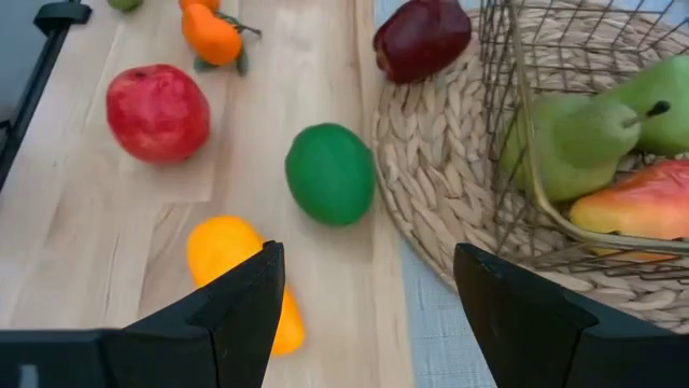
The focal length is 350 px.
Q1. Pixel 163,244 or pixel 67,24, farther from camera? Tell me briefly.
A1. Pixel 67,24 is farther.

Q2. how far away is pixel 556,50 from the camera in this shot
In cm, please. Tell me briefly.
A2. 35.4 cm.

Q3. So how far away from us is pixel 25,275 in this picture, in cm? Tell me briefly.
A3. About 28.1 cm.

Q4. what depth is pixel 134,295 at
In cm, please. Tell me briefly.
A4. The depth is 27.3 cm.

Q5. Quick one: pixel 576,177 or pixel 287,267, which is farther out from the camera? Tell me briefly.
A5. Pixel 287,267 is farther.

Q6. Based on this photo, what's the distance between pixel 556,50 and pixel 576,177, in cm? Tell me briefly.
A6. Roughly 19.0 cm.

